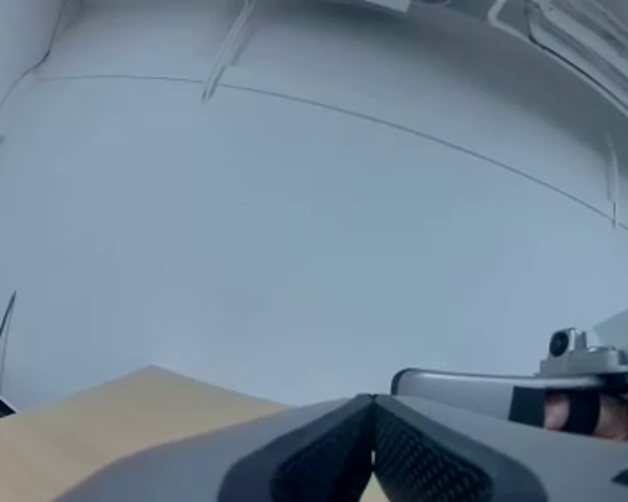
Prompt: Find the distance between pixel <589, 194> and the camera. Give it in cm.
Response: 113.9 centimeters

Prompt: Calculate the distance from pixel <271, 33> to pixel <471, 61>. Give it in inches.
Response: 47.5 inches

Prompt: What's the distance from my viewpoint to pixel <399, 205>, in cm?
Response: 115.4 centimeters

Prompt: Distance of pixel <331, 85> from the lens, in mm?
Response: 1272 millimeters

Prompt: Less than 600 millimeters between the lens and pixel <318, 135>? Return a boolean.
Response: false

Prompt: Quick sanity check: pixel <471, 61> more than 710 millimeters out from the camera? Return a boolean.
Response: true

